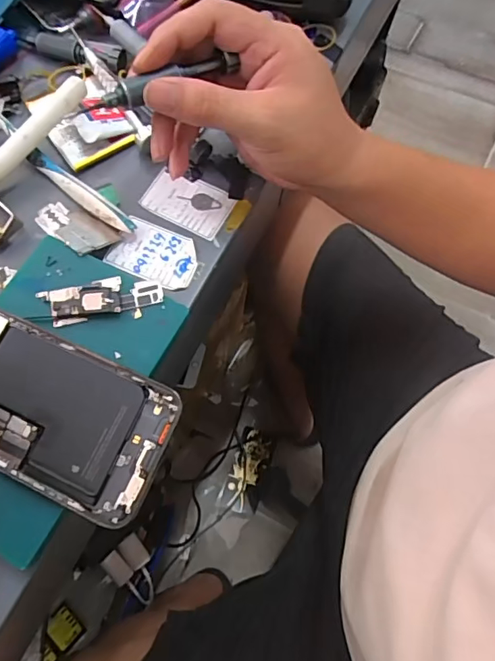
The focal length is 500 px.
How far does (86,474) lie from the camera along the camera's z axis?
0.25m

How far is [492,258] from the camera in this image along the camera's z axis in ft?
1.34

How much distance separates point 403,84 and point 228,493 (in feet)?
3.68

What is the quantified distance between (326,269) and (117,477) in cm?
40.1

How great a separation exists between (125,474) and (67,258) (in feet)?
0.45

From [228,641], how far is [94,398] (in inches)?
13.00

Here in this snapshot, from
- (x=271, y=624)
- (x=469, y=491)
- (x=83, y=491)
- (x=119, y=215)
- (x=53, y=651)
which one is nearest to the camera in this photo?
(x=83, y=491)

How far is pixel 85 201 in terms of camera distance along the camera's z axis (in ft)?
1.07

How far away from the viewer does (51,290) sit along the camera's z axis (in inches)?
11.60

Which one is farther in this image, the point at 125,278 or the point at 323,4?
the point at 323,4

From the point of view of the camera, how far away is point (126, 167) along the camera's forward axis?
35.2cm

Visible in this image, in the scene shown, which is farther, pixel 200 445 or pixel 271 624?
pixel 200 445

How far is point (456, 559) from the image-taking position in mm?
266

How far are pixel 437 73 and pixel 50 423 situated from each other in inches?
58.08

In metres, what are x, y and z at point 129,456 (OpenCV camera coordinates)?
(-0.064, 0.067, 0.262)

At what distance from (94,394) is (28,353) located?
4.6cm

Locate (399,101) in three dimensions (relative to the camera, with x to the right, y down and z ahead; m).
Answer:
(0.383, -0.596, 1.348)

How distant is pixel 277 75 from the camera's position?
284 mm

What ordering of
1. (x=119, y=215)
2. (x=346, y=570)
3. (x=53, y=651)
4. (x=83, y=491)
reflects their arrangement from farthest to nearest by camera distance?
(x=53, y=651) > (x=346, y=570) > (x=119, y=215) > (x=83, y=491)

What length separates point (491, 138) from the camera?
4.466ft

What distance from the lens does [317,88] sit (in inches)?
11.52

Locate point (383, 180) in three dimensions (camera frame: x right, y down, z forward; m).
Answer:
(0.088, -0.100, 0.345)
